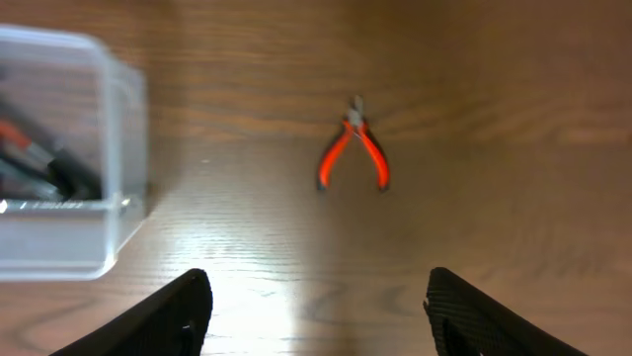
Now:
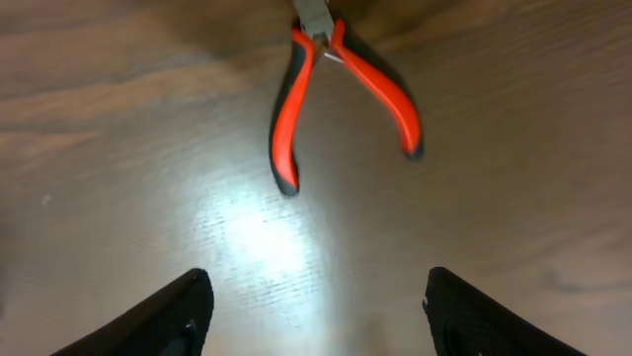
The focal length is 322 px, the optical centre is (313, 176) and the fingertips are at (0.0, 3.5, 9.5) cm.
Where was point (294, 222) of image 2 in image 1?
[316, 209]
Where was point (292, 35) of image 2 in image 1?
[342, 122]
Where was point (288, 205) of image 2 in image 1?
[316, 198]
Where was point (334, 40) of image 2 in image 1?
[360, 129]
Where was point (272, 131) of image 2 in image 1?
[322, 159]
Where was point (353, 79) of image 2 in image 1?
[363, 147]
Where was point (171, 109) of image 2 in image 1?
[281, 137]
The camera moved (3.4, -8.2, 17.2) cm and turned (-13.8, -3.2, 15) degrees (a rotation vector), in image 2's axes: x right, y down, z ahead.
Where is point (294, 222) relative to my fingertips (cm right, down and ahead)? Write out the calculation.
Match in image 1: (316, 209)
Lens distortion: small
With the camera's turn undone = (316, 209) rotated by (13.8, 3.2, -15) degrees = (332, 128)
Shift in y = 128 - 222 = -94 px
Pixels from centre = 128 - 176 = -48 px
Depth = (focal length * move down - pixels from centre * move ahead) / shift = (322 * (-8.2) - (-48) * 17.2) / (-94) = (-2640.4 - (-825.6)) / (-94) = -1814.8 / (-94) = 19.3 cm
Right of the camera = (x - centre x) * depth / focal length = (294 - 313) * 19.3 / 322 = -1.1 cm
Down from the camera = (y - centre y) * depth / focal length = (222 - 176) * 19.3 / 322 = 2.8 cm
Offset = (right, down, depth) - fingertips = (-1.1, 2.8, 19.3) - (0.0, 3.5, 9.5) = (-1.1, -0.7, 9.8) cm
Between the fingers? no
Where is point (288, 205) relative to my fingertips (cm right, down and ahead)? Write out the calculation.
Match in image 1: (316, 198)
Lens distortion: small
With the camera's turn undone = (316, 198) rotated by (13.8, 3.2, -15) degrees = (329, 117)
Shift in y = 117 - 205 = -88 px
Pixels from centre = 117 - 176 = -59 px
Depth = (focal length * move down - pixels from centre * move ahead) / shift = (322 * (-8.2) - (-59) * 17.2) / (-88) = (-2640.4 - (-1014.8)) / (-88) = -1625.6 / (-88) = 18.5 cm
Right of the camera = (x - centre x) * depth / focal length = (288 - 313) * 18.5 / 322 = -1.4 cm
Down from the camera = (y - centre y) * depth / focal length = (205 - 176) * 18.5 / 322 = 1.7 cm
Offset = (right, down, depth) - fingertips = (-1.4, 1.7, 18.5) - (0.0, 3.5, 9.5) = (-1.4, -1.8, 9.0) cm
Between the fingers? no
